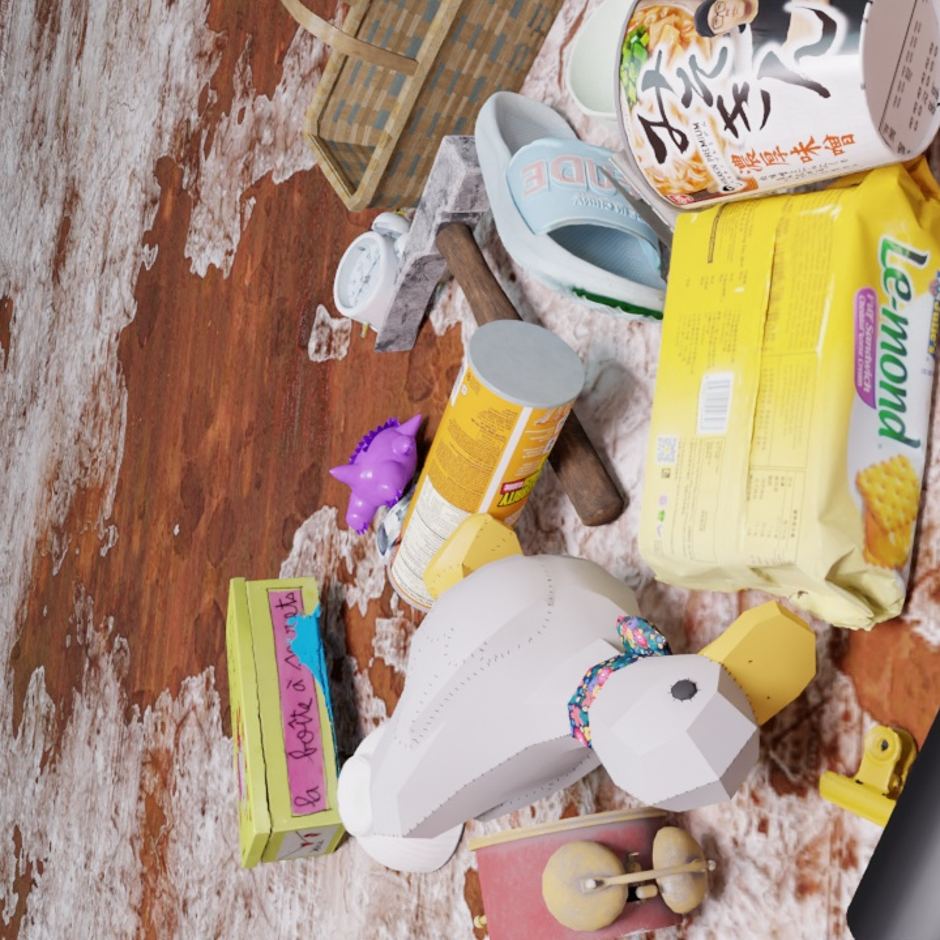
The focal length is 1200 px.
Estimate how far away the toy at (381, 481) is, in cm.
97.9
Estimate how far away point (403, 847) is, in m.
0.877
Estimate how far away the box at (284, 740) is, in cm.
102.0
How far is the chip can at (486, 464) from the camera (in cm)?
80.0
